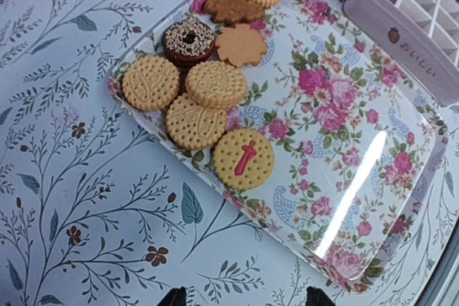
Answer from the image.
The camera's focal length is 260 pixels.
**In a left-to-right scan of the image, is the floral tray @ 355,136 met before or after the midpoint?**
after

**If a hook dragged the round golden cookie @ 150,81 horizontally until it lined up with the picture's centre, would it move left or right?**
right

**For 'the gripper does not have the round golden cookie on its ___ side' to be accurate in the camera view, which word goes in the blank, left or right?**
right

